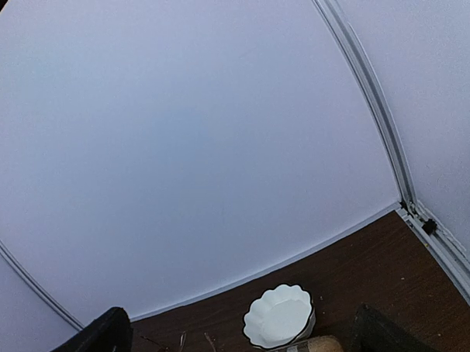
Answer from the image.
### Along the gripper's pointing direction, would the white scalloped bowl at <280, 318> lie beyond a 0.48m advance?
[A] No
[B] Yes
[A]

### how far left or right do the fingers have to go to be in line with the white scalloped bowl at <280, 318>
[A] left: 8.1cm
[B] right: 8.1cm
[B]

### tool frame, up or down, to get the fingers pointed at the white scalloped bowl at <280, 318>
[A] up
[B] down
[B]

